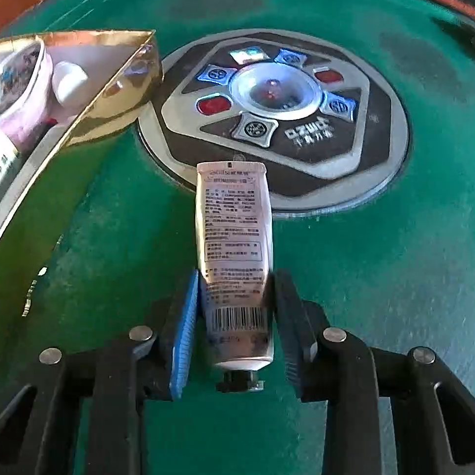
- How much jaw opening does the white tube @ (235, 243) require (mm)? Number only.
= 29
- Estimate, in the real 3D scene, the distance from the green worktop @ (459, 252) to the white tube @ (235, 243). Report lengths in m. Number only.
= 0.128
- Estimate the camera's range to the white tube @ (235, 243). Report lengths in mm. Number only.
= 117
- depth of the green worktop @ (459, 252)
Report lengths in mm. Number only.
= 133
